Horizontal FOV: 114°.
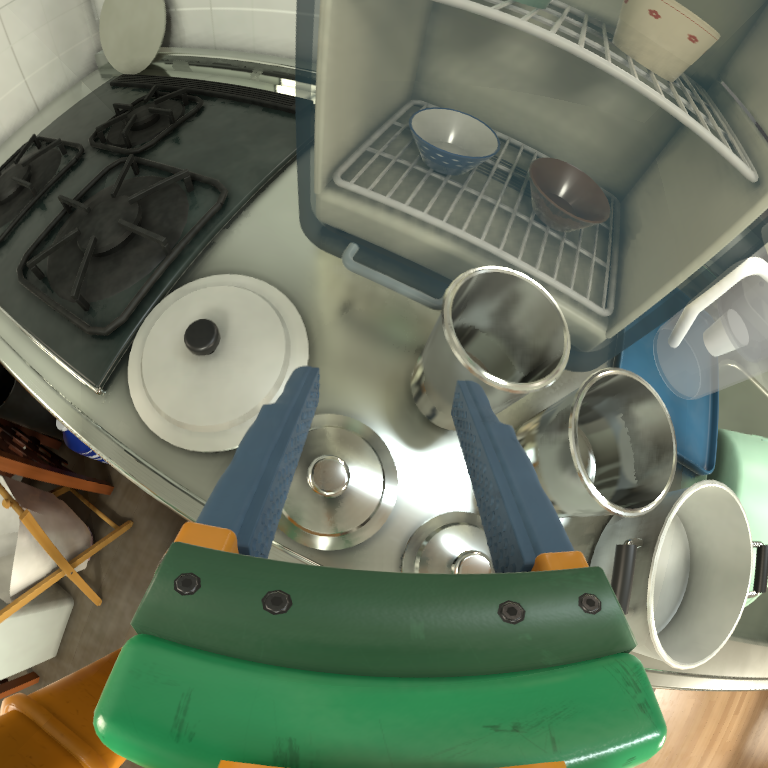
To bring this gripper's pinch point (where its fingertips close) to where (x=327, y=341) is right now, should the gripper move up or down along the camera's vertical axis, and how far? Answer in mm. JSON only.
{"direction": "up", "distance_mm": 43}

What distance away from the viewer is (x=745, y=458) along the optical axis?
0.334 metres

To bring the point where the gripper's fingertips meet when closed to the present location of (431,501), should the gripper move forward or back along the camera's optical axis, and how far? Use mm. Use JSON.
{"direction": "forward", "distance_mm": 157}

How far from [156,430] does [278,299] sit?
0.556 ft

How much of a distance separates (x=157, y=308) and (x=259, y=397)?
154 mm

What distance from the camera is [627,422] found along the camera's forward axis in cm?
30.2

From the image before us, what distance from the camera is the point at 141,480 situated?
0.952 feet

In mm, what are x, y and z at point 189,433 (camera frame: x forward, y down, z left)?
(304, 43, 168)

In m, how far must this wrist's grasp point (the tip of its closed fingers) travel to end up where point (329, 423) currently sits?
0.167

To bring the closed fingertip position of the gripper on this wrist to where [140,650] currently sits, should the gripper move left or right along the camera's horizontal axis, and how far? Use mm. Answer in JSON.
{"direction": "left", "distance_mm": 35}

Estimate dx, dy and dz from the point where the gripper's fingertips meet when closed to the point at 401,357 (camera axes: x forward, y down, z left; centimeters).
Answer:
(20.0, -2.8, -1.5)

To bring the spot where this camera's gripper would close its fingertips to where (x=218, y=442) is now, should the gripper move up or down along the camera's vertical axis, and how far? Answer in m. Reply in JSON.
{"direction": "down", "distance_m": 0.047}

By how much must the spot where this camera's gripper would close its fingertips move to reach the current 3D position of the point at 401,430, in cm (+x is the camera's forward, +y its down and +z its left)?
(17.5, 3.9, -1.4)

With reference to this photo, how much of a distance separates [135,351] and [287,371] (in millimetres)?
158

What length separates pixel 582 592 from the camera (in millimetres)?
55

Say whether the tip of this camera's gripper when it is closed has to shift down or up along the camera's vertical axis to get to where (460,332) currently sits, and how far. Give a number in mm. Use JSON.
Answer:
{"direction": "up", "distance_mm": 50}

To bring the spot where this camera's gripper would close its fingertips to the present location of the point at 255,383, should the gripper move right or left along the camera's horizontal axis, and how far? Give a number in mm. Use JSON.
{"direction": "left", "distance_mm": 112}

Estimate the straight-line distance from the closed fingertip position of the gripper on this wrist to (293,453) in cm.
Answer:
6.3

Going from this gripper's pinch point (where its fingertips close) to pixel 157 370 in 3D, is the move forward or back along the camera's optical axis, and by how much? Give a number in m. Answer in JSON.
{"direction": "forward", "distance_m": 0.141}

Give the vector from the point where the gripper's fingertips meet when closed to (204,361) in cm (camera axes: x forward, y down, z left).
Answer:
(14.6, -2.3, 15.9)
